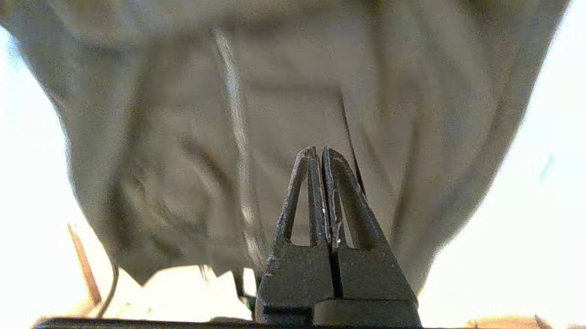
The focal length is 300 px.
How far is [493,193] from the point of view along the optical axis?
25.6 cm

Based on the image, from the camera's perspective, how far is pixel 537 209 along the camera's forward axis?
25.2cm

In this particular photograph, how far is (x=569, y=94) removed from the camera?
21.4 cm

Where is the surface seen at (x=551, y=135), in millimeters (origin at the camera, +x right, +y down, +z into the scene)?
(202, -23, 226)

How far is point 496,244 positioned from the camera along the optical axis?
273 millimetres

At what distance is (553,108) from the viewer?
0.719ft

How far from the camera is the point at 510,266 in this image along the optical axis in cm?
27.8

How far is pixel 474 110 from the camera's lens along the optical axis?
21.9cm

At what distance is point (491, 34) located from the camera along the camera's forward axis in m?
0.20

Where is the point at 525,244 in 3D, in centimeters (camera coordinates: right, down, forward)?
(21.4, 7.3, 26.8)

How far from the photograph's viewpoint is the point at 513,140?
0.762ft

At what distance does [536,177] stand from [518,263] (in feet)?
0.30

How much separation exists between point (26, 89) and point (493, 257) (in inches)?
20.99

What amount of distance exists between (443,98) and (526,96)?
2.40 inches

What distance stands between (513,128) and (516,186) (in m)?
0.06

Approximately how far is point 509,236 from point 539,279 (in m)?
0.06

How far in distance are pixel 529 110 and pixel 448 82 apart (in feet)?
0.23

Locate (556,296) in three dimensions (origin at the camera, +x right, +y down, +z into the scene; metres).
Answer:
(0.251, 0.126, 0.277)
